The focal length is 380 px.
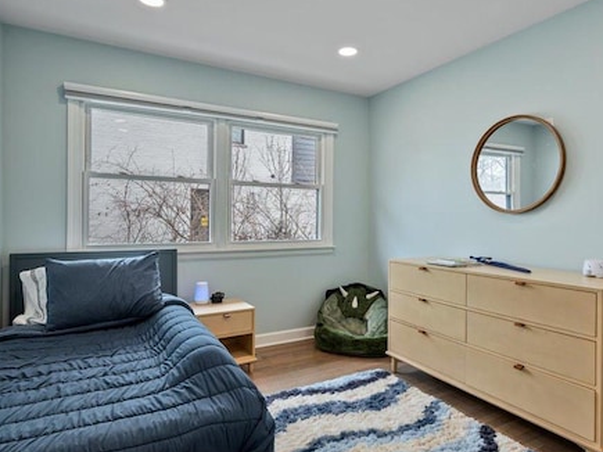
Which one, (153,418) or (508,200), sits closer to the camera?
(153,418)

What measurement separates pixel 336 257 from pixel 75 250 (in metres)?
2.30

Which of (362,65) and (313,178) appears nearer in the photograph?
(362,65)

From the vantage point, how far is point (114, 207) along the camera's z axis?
3.15 metres

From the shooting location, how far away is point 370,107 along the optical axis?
412 cm

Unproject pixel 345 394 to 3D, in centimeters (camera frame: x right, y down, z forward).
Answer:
(31, 113, 258)

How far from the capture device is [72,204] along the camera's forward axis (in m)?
2.95

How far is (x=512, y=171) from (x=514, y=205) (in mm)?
254

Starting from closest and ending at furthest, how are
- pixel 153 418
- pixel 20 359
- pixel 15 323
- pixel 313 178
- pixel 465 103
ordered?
pixel 153 418
pixel 20 359
pixel 15 323
pixel 465 103
pixel 313 178

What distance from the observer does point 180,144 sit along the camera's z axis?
3337 millimetres

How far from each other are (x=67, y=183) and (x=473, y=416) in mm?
3220

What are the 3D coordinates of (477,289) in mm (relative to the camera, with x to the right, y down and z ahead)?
(1104, 392, 2335)

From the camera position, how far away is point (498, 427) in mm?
2196

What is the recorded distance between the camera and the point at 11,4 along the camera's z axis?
2.48 m

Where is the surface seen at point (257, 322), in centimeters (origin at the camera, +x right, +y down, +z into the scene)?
(-40, 90, 362)

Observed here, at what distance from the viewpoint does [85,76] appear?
116 inches

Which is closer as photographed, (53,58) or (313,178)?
(53,58)

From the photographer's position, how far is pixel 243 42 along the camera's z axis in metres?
2.89

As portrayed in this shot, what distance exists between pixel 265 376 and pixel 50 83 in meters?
2.67

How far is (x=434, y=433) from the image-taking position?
210 centimetres

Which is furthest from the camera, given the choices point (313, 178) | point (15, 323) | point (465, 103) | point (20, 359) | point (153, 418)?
point (313, 178)

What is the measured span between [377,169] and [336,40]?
1.55m

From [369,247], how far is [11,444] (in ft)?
11.2
